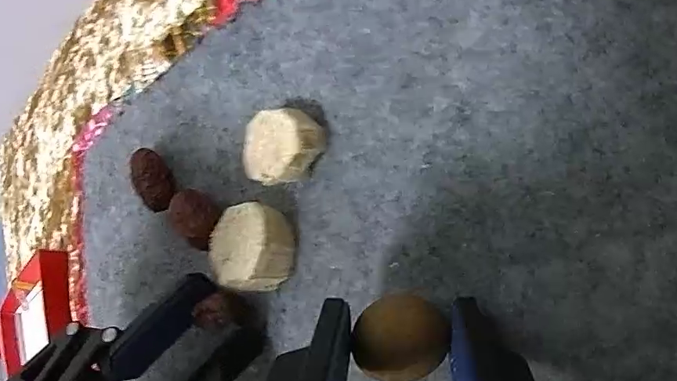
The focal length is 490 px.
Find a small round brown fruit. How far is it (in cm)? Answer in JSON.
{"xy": [402, 339], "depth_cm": 11.7}
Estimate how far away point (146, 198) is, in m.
0.191
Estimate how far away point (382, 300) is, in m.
0.123
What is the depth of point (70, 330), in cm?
17.2
